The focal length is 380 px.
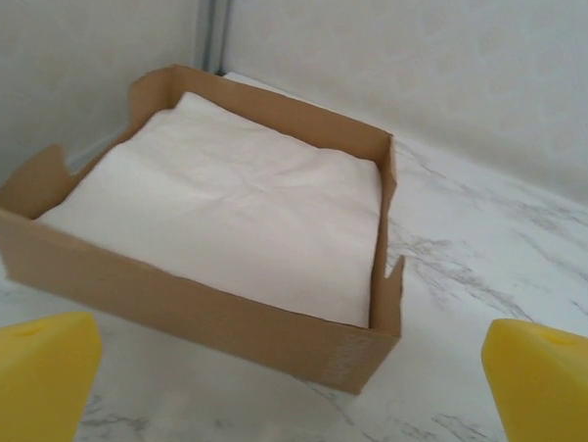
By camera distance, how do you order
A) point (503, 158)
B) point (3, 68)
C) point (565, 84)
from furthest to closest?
point (503, 158), point (565, 84), point (3, 68)

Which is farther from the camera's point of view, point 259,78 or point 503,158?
point 259,78

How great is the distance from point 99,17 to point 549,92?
1.500ft

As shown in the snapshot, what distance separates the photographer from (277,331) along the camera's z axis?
0.182 metres

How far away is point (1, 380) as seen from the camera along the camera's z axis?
6.4cm

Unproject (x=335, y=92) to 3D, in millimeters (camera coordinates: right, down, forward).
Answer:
(54, -168, 499)

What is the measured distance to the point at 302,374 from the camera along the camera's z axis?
20.6 cm

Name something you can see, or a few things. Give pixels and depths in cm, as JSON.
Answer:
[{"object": "napkin box", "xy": [221, 208], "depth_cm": 25.5}]

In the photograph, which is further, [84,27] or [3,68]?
[84,27]

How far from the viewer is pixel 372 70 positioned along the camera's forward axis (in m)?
0.468

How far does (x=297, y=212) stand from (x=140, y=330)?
12.7cm

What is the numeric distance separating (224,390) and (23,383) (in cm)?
13.8

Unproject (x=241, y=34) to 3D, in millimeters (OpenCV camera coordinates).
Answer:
(-69, -243, 495)

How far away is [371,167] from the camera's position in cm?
33.4

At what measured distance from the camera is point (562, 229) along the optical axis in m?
0.394

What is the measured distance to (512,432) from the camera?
8.4 cm

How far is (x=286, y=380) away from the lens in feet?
0.677

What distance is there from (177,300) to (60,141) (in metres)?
0.237
